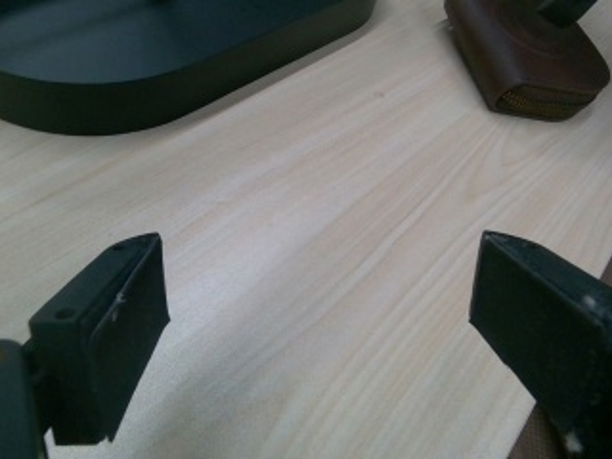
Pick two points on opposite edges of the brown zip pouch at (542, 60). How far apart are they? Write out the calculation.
Actual size ≈ 8.3 cm
Edges: (465, 60), (603, 60)
Size in pixels = 603 − 465 = 138 px
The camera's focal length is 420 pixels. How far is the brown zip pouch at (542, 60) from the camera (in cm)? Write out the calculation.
Distance from the camera = focal length × actual size ÷ size in pixels = 420 × 8.3 ÷ 138 = 25.3 cm
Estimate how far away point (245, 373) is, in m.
0.145
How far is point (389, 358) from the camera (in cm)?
15.8
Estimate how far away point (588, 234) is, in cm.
21.6
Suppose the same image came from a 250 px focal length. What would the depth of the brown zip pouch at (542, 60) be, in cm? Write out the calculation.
Distance from the camera = focal length × actual size ÷ size in pixels = 250 × 8.3 ÷ 138 = 15.0 cm
